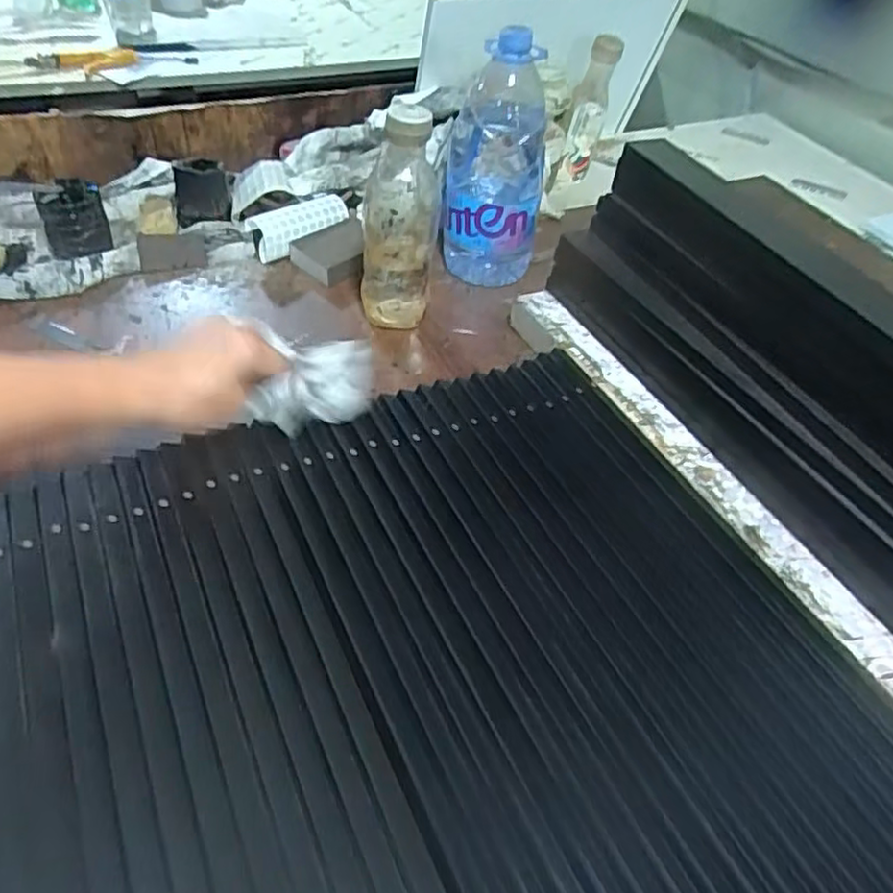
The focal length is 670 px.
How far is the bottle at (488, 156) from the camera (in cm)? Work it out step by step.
Edges: (514, 26), (480, 286)
Real size ~ 27.7 cm
Apparent size = sqrt((514 - 480)**2 + (286 - 26)**2) = 262 px
Distance = focal length * real size / apparent size = 670 * 27.7 / 262 = 70.8 cm
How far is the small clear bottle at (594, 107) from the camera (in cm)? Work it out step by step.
Edges: (608, 33), (568, 181)
Real size ~ 21.1 cm
Apparent size = sqrt((608 - 568)**2 + (181 - 33)**2) = 153 px
Distance = focal length * real size / apparent size = 670 * 21.1 / 153 = 92.4 cm
